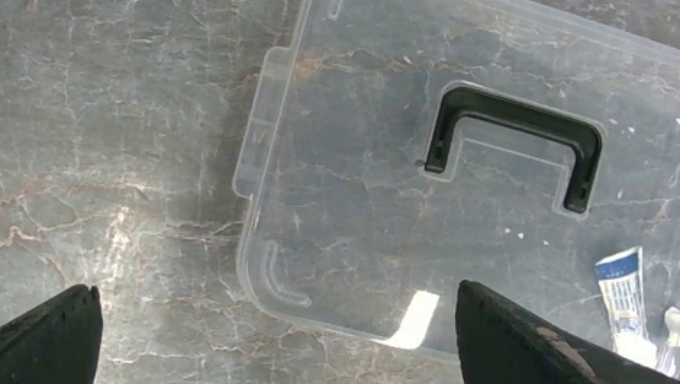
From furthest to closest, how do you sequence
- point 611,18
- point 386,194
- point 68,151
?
point 611,18
point 386,194
point 68,151

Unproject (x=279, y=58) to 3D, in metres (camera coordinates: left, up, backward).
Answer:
(0.029, 0.062, -0.292)

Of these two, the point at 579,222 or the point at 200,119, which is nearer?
the point at 200,119

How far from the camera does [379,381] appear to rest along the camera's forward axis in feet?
1.000

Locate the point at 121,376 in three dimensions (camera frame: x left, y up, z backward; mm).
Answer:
(103, -86, -281)

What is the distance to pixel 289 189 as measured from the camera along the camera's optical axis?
0.295 m

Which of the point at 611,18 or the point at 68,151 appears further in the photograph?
the point at 611,18

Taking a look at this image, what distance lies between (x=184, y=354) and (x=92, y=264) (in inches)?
2.37

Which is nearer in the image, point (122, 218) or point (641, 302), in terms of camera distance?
point (122, 218)

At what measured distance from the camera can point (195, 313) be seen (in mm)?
287

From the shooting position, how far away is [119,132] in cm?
28.0

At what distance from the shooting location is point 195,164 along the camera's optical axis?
0.287 m

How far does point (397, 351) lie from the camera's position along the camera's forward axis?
0.306 metres

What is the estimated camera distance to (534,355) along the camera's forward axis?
0.104 metres

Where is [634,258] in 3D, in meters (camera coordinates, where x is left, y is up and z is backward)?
(-0.141, -0.033, -0.315)

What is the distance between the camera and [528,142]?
29.6cm

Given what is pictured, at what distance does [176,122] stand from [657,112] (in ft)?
0.780

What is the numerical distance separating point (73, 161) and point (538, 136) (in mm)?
212

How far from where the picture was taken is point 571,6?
1.051 feet

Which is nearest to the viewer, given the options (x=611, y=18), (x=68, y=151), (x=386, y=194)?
(x=68, y=151)

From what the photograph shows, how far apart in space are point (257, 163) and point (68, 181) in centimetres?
8.7

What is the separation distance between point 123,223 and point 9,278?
5.8 cm

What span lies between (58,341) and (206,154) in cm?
17.9
